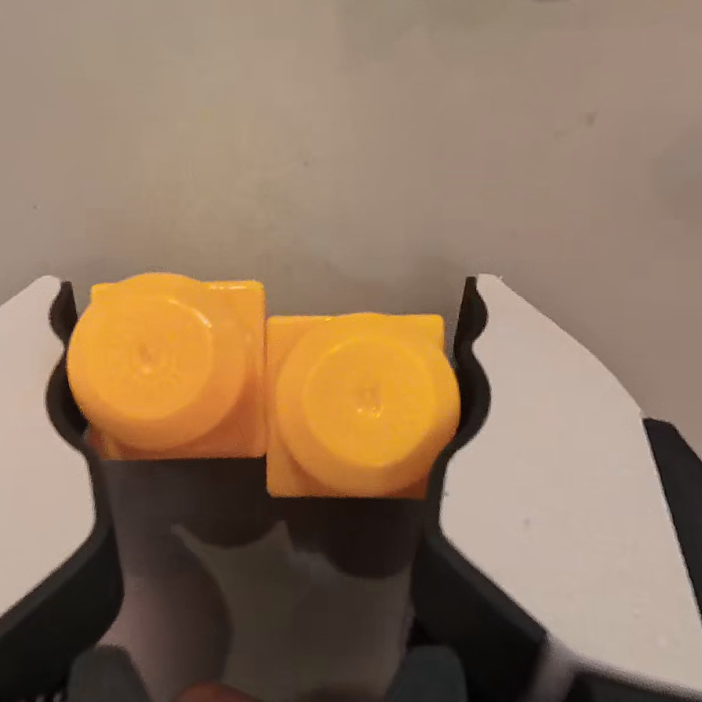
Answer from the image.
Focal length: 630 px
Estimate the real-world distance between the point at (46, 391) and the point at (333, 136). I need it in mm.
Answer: 97 mm
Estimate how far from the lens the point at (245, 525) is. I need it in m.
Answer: 0.143 m
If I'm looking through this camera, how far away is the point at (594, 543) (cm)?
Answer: 7.6 cm
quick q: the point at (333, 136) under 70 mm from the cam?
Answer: nope
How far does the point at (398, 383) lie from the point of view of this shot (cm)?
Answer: 9.2 cm
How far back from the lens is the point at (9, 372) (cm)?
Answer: 9.0 cm
